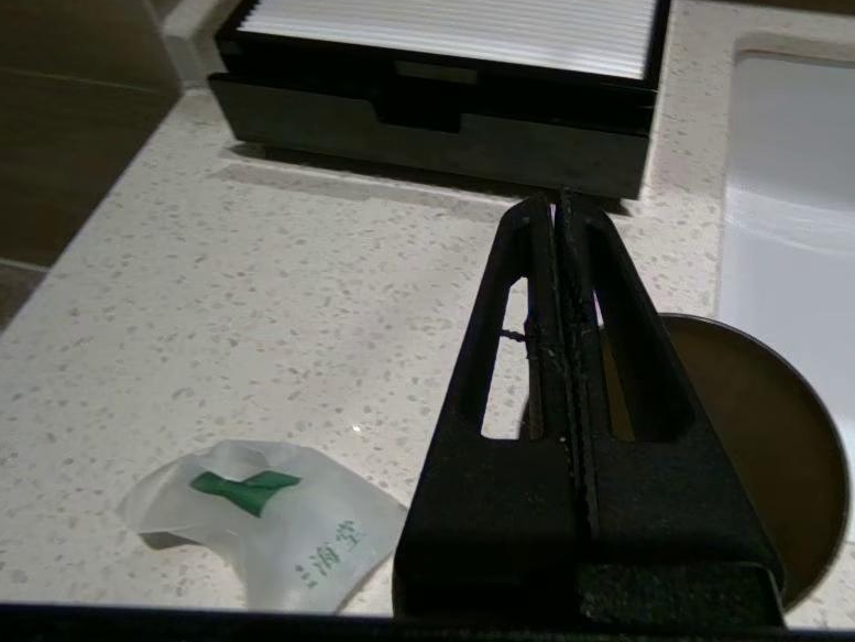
In the real world, how long is the short pouch?
A) 0.081 meters
B) 0.047 meters
A
How wide is the short pouch, for grasping purposes?
A) 0.050 meters
B) 0.013 meters
C) 0.032 meters
D) 0.021 meters
A
How far off is the short pouch from whoever took this picture?
A) 0.246 meters
B) 0.117 meters
A
